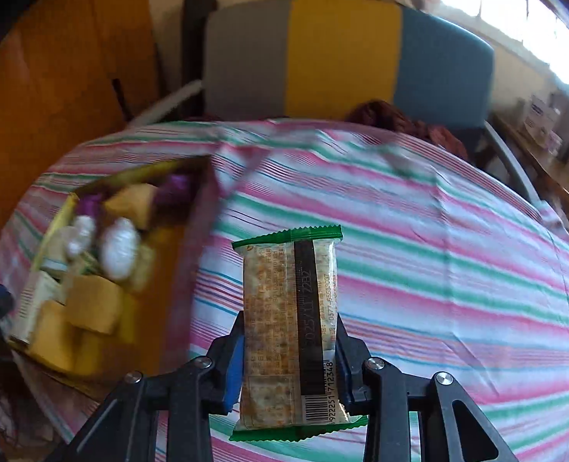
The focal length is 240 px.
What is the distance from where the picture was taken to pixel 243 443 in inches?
4.99

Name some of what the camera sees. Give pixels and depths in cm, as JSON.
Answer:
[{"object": "green-edged cracker packet", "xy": [285, 279], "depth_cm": 10.6}]

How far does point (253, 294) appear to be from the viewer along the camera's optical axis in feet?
0.34

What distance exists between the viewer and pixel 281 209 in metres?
0.28

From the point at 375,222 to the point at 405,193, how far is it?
0.08m

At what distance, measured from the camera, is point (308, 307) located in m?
0.10

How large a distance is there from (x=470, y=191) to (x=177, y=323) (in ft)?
1.47

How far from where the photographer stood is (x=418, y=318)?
195mm

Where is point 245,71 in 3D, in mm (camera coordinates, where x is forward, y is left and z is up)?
(770, 153, 635)

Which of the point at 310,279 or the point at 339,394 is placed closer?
the point at 339,394

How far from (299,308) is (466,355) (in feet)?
0.69

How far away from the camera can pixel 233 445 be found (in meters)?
0.12

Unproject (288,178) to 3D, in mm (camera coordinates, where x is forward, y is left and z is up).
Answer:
(315, -6, 70)

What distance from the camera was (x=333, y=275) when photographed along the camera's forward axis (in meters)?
0.11

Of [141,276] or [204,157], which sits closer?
[141,276]

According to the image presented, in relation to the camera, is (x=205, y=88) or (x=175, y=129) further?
(x=205, y=88)

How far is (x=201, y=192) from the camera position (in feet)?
0.74

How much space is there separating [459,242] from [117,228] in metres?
0.42
